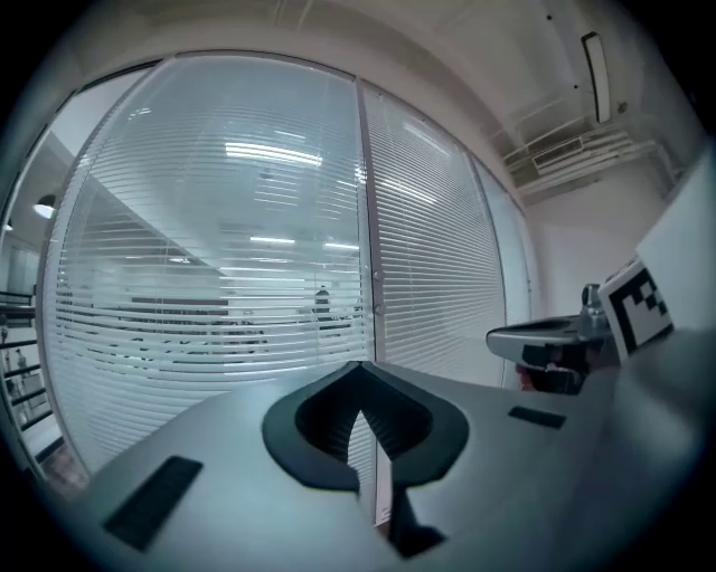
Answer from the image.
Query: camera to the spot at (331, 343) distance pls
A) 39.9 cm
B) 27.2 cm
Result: A) 39.9 cm
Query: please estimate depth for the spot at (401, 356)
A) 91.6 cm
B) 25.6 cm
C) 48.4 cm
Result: C) 48.4 cm
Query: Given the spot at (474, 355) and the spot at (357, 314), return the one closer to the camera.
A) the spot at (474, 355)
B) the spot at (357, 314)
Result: B) the spot at (357, 314)
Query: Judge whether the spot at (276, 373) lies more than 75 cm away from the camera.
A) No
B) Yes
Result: A) No
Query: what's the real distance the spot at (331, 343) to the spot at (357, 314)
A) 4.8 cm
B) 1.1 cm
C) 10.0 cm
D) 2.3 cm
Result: C) 10.0 cm
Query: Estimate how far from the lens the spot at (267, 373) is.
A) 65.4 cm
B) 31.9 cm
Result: B) 31.9 cm
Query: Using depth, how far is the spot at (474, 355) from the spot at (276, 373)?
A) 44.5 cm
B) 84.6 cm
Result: B) 84.6 cm
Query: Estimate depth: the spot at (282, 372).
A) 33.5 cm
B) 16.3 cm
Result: A) 33.5 cm
